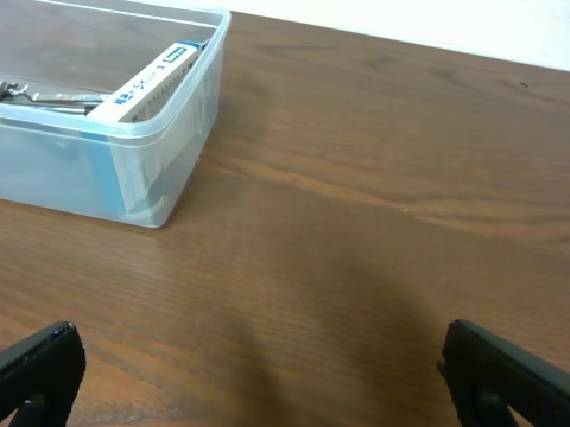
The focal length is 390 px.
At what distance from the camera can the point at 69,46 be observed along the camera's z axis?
358 mm

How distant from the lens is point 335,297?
10.17 inches

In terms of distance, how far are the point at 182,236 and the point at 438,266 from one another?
18.7 centimetres

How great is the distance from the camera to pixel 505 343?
0.083 m

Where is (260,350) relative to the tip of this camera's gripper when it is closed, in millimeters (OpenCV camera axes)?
(-7, 46, 132)

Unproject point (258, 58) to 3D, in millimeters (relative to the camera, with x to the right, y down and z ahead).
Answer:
(-34, -191, 472)

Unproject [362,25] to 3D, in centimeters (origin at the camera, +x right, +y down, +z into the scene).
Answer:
(10.8, -26.6, 55.0)

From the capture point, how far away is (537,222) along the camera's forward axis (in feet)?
1.085

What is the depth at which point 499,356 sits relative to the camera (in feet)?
0.258

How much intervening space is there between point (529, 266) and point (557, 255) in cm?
3.0

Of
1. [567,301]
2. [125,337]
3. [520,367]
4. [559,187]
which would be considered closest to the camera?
[520,367]

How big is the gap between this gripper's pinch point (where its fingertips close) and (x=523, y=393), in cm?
5.5

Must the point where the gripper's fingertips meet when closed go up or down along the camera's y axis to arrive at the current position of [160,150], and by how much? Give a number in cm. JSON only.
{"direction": "up", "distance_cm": 7.4}

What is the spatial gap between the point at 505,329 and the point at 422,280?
0.057 m

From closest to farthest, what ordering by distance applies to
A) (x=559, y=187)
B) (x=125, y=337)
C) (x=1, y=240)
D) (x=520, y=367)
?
(x=520, y=367)
(x=125, y=337)
(x=1, y=240)
(x=559, y=187)

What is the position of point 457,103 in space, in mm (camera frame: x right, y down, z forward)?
(195, -125, 450)

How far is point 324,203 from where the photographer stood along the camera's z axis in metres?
0.316

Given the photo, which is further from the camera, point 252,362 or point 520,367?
point 252,362

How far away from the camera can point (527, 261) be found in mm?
300

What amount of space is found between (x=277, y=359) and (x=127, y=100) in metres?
0.188

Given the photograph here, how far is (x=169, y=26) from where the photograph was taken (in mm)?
332

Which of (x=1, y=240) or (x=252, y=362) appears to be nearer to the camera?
(x=252, y=362)

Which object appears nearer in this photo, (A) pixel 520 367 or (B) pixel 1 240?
(A) pixel 520 367

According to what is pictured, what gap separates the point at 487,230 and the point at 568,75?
36.1 centimetres

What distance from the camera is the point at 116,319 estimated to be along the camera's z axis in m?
0.227

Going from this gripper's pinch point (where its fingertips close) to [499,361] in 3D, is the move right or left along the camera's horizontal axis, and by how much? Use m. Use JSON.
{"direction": "right", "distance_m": 0.049}

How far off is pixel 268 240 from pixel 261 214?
1.02 inches
